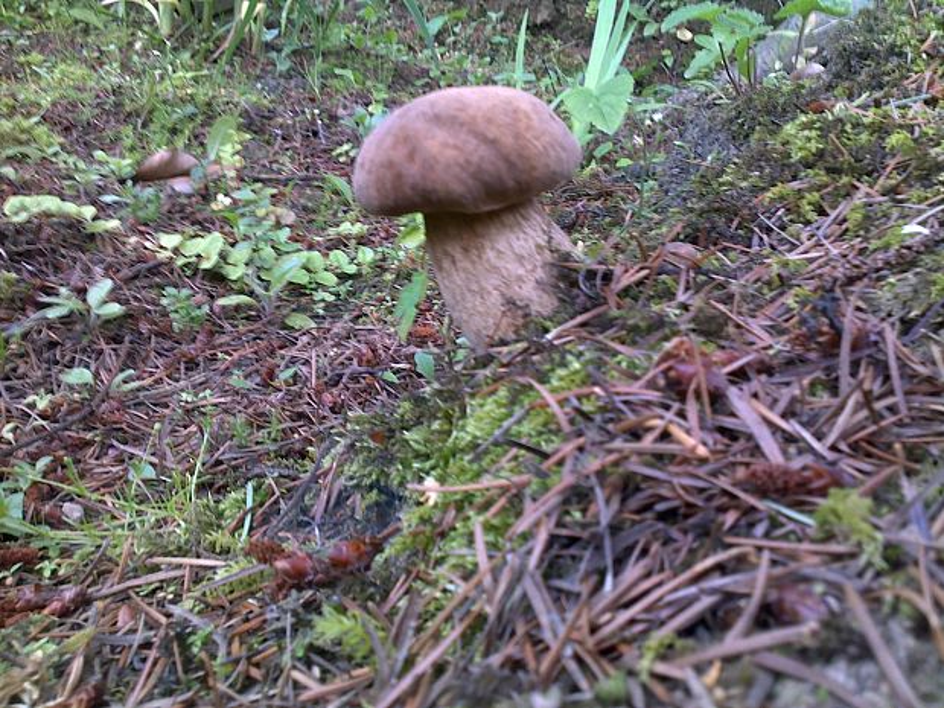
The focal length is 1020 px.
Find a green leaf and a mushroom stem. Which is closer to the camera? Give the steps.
Green leaf: at (602, 104), depth ~ 43.5 cm
Mushroom stem: at (495, 268), depth ~ 37.1 cm
Depths: 37.1 < 43.5
Closer to the camera: mushroom stem
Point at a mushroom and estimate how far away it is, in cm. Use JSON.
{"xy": [475, 197], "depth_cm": 33.5}
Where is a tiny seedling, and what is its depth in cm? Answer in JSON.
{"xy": [82, 308], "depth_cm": 46.5}
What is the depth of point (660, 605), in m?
0.247
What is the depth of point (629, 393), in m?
0.295
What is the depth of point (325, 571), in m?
0.302
